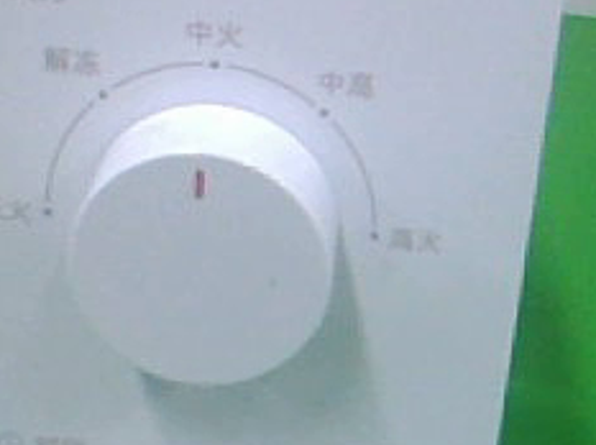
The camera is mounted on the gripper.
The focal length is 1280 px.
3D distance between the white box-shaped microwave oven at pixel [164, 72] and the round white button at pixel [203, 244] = 2.5 centimetres
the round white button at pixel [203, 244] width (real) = 3.5 centimetres
